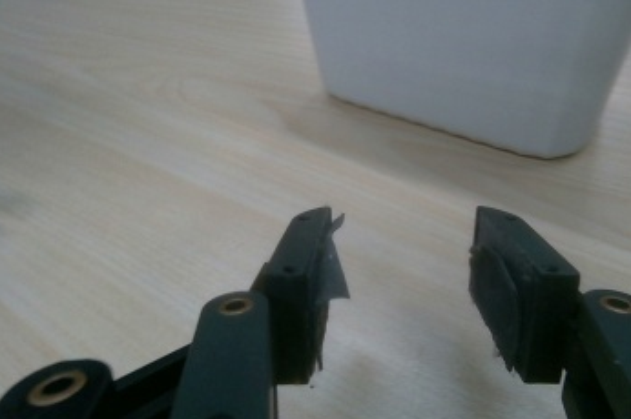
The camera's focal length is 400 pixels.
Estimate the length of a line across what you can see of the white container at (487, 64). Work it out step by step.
Physical size ≈ 13.9 cm
Opposite edges: (321, 75), (615, 75)
Size in the image = 615 − 321 = 294 px
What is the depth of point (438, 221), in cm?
15.8
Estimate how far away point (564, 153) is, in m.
0.173
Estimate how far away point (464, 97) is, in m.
0.176
